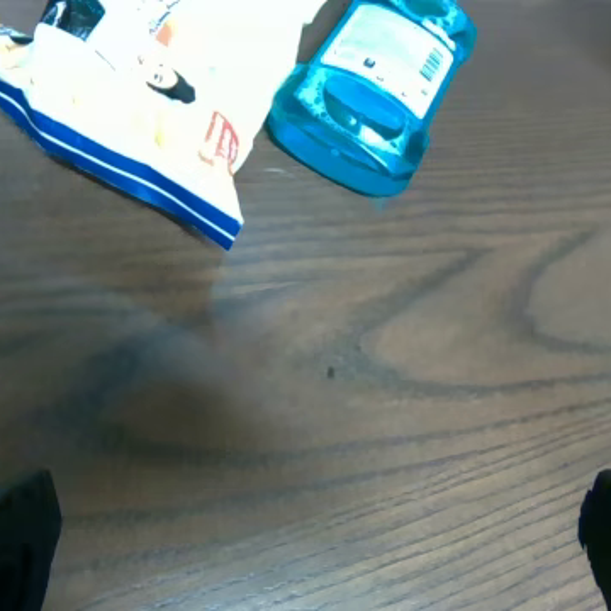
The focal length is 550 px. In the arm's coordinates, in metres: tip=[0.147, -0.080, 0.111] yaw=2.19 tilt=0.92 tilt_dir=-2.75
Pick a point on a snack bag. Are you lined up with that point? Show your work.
Snack bag: at (138, 82)
Spot straight below the gripper: (220, 533)
Error right in the image: about -0.050 m
Error up in the image: about 0.151 m
Image right, in the arm's axes = (cos(yaw), sin(yaw)) = (cos(2.19), sin(2.19)) = (-0.580, 0.814)
Image up, in the arm's axes = (-sin(yaw), cos(yaw)) = (-0.814, -0.580)
Move = error right * image right + error up * image up = -0.050 * (-0.580, 0.814) + 0.151 * (-0.814, -0.580) = (-0.094, -0.128) m
Target = tip + move = (0.147, -0.080) + (-0.094, -0.128) = (0.053, -0.208) m
Length of the move = sqrt((-0.094)^2 + (-0.128)^2) = 0.159 m
Lined up (within 0.02 m)? 0.159 >= 0.02, so no
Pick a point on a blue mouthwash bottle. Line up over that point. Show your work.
Blue mouthwash bottle: at (357, 100)
Spot straight below the gripper: (220, 533)
Error right in the image: about 0.044 m
Error up in the image: about 0.189 m
Image right, in the arm's axes = (cos(yaw), sin(yaw)) = (cos(2.19), sin(2.19)) = (-0.580, 0.814)
Image up, in the arm's axes = (-sin(yaw), cos(yaw)) = (-0.814, -0.580)
Move = error right * image right + error up * image up = 0.044 * (-0.580, 0.814) + 0.189 * (-0.814, -0.580) = (-0.179, -0.074) m
Target = tip + move = (0.147, -0.080) + (-0.179, -0.074) = (-0.032, -0.154) m
Length of the move = sqrt((-0.179)^2 + (-0.074)^2) = 0.194 m
Lined up already (within 0.02 m)? 0.194 >= 0.02, so no
